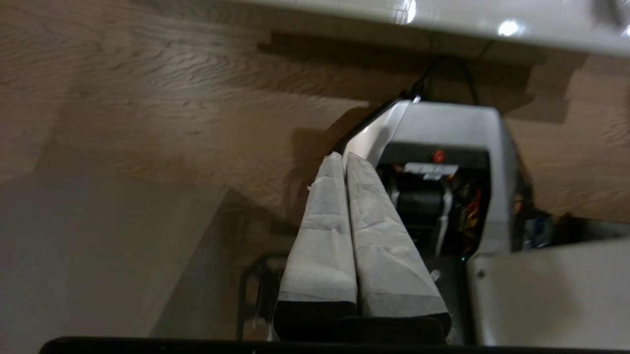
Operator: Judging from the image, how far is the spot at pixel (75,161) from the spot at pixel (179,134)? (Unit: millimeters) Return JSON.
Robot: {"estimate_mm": 319}
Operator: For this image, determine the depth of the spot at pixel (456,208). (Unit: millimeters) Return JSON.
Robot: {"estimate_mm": 879}
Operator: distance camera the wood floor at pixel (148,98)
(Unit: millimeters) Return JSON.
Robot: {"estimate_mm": 894}
